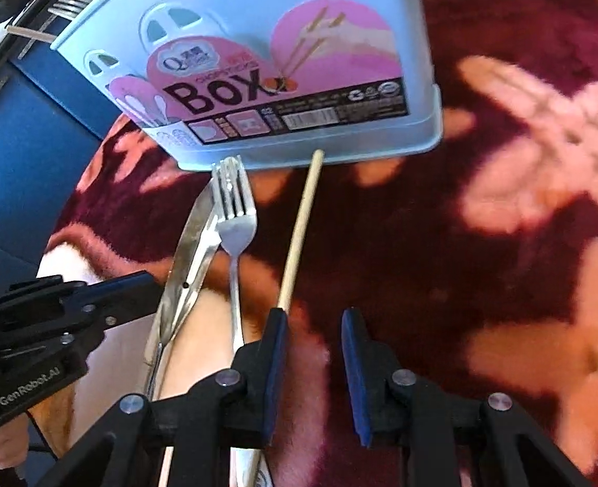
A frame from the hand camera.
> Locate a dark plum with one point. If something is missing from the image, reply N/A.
N/A
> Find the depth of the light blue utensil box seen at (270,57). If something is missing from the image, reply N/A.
About 11.6 centimetres.
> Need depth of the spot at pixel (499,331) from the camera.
About 10.3 centimetres.
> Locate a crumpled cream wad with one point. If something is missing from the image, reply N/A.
N/A
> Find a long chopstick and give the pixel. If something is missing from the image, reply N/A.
(299,229)
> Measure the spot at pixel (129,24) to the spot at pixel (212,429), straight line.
About 15.3 centimetres.
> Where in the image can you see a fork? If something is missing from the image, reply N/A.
(236,219)
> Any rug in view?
Yes.
